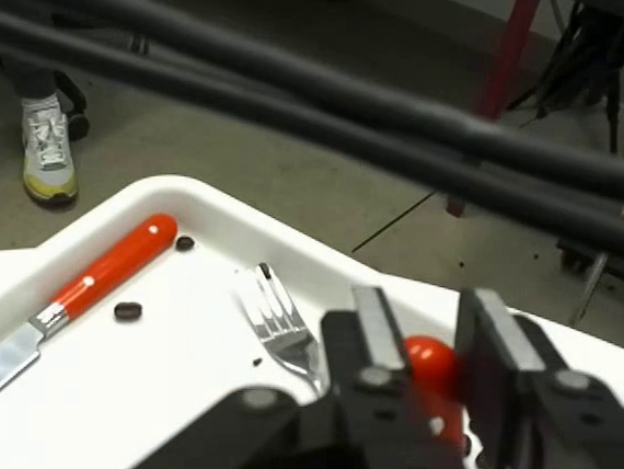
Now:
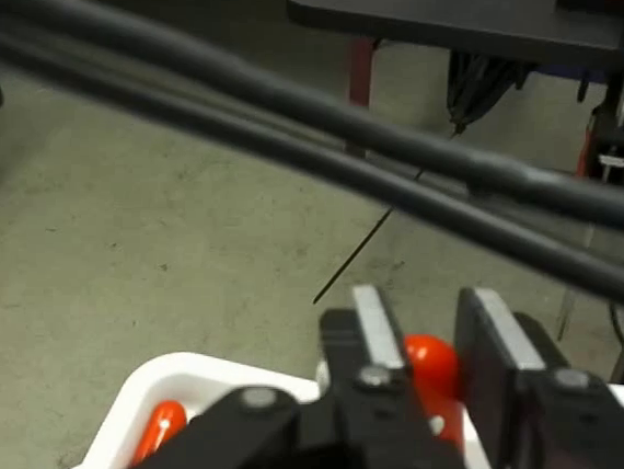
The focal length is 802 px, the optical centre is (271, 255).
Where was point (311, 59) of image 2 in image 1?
[445, 100]
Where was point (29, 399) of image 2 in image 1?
hidden
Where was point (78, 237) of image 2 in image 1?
hidden
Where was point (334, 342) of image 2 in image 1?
on the gripper
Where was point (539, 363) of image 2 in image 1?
on the gripper
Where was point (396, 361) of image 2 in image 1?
on the gripper
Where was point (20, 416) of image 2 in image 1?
hidden
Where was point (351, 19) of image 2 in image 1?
out of view
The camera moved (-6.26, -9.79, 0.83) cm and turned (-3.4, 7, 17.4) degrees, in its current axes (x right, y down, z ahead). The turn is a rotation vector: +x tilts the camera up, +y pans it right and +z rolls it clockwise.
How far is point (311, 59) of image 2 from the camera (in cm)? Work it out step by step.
In image 1: (445, 100)
Lens distortion: small
With the camera's turn undone = (445, 100) rotated by (3.4, -7, -17.4) degrees = (287, 23)
Parallax in y = 23 − 59 = -36 px
Pixels from centre = 23 − 255 = -232 px
Depth = (focal length × move down − pixels from centre × move ahead) / parallax = (802 × (-9.79) − (-232) × 0.83) / (-36) = (-7851.58 − (-192.56)) / (-36) = -7659.02 / (-36) = 212.8 cm
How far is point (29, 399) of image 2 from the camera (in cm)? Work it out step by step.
In image 1: hidden, so can't triangulate
Depth ≈ 136.9 cm
